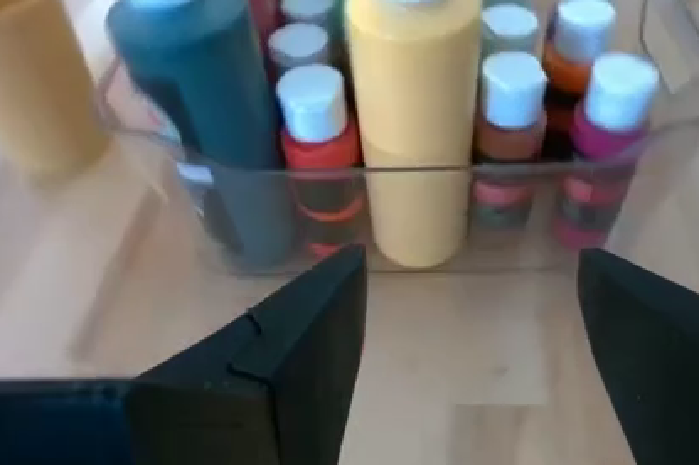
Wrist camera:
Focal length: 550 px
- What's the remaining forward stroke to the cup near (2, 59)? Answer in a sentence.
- Along where the gripper points, the separation between its tips and the cup near (2, 59) is 17.5 centimetres.
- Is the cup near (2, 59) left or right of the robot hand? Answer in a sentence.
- With respect to the fingers, the cup near (2, 59) is located on the left.
